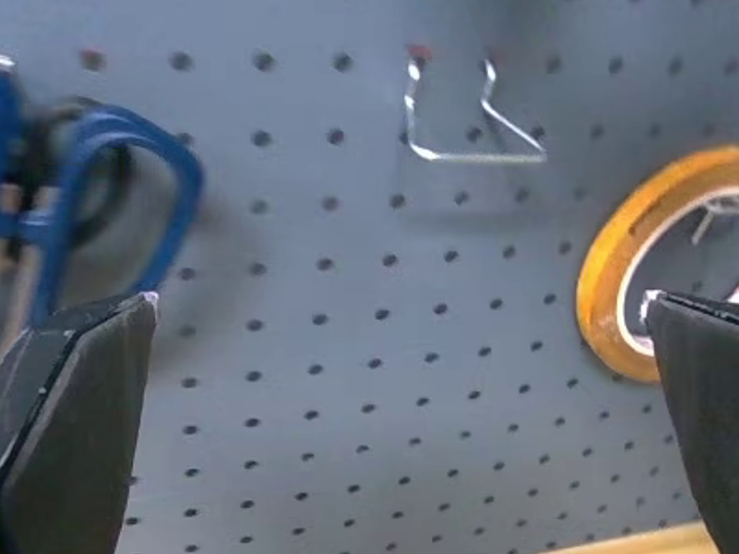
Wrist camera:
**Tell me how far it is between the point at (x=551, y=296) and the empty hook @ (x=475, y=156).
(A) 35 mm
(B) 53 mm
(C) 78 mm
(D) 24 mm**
(C) 78 mm

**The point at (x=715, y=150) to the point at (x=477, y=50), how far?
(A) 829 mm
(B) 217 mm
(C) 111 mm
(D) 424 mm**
(C) 111 mm

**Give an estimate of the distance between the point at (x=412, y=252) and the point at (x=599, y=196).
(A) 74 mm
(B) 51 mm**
(A) 74 mm

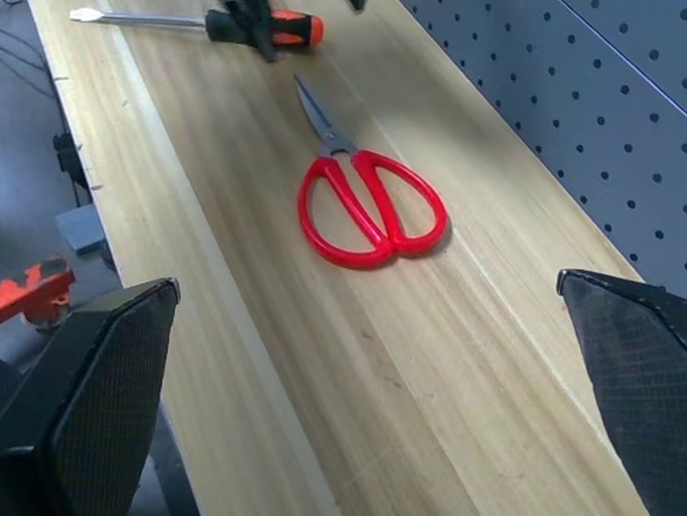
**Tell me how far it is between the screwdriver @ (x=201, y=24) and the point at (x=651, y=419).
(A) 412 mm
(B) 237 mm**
(A) 412 mm

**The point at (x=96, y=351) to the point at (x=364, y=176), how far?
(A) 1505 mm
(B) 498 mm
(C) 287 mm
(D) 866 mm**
(C) 287 mm

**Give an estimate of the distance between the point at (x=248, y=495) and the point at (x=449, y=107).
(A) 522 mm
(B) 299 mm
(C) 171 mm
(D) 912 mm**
(B) 299 mm

